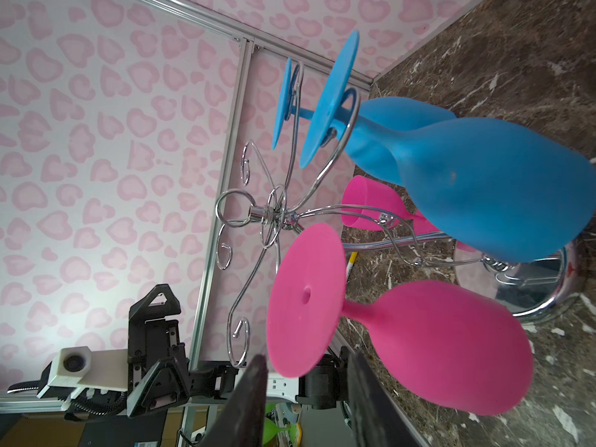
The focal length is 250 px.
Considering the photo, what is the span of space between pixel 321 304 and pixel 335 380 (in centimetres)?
50.5

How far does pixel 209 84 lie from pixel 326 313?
31.04 inches

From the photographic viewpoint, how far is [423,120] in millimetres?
226

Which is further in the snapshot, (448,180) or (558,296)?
(558,296)

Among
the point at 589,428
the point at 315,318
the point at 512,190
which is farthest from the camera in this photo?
the point at 589,428

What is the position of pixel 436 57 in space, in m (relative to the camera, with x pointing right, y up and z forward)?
(0.293, 0.328, 0.522)

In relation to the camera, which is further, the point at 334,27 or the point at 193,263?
the point at 193,263

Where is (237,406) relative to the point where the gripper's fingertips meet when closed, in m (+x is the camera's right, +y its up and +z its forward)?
(-0.018, 0.004, -0.026)

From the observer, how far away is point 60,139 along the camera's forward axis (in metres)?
0.663

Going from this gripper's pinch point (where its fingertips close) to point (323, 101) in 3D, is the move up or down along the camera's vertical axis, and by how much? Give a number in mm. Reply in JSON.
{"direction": "up", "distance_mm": 127}

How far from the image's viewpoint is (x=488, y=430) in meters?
0.312

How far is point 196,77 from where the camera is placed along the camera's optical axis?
0.720 meters

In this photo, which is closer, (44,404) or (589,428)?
(589,428)

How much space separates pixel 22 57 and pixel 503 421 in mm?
1145

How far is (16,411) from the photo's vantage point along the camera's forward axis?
0.663 m

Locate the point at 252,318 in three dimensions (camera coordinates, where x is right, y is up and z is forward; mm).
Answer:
(-151, -298, 839)

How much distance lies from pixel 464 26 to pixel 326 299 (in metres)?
0.592

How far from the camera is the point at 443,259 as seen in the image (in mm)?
420

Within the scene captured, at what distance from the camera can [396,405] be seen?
0.467 meters

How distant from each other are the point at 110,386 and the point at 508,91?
66.0 centimetres

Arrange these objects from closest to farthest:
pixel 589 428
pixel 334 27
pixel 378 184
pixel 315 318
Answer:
pixel 315 318 < pixel 589 428 < pixel 378 184 < pixel 334 27

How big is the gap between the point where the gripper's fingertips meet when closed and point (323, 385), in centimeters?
49.4

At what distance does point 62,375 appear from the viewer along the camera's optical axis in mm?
280

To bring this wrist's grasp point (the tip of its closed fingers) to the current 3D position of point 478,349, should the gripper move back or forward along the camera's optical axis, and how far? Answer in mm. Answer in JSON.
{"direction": "forward", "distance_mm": 47}

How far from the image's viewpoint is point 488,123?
0.156m

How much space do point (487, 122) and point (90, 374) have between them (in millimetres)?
464

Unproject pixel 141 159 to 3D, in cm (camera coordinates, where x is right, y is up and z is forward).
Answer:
(-43.4, 16.7, 71.2)
